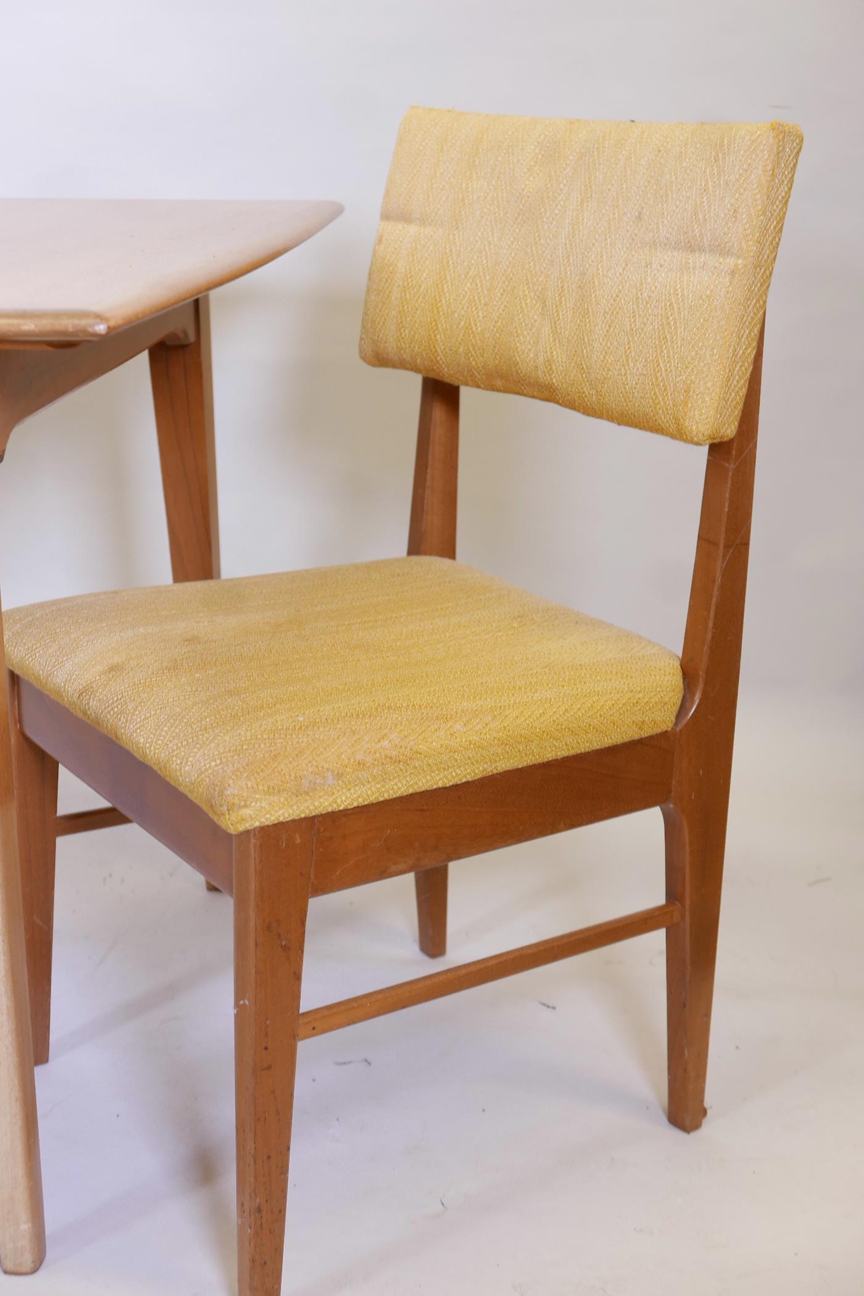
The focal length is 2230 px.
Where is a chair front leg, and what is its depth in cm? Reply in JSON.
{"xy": [37, 875], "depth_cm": 217.3}
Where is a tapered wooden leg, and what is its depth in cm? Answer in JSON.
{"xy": [187, 452], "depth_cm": 248.1}
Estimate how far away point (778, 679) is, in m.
3.248
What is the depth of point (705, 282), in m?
1.918
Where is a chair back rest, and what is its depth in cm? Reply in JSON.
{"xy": [582, 263], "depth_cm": 204.1}
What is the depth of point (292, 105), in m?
2.925
